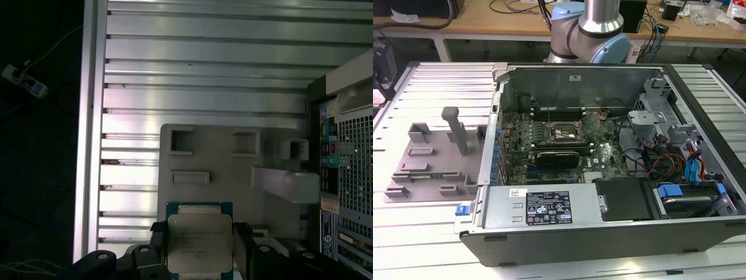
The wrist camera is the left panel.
The ribbed aluminium table located at (204,52) from the cpu located at (199,251), distance (cm)?
About 30.8 cm.
Please give distance of the grey plastic fixture tray located at (221,154) from pixel (46,268). Measure in cm.
About 125.0 cm.
How far into the scene is the grey plastic fixture tray located at (221,154), counting from the camera (cm)?
About 35.2 cm.
Please compute the straight-line distance between pixel (167,237) and pixel (89,81). Measure in cm.
About 30.0 cm.
Which one's further back, the ribbed aluminium table located at (204,52) or the cpu located at (199,251)?
The ribbed aluminium table.
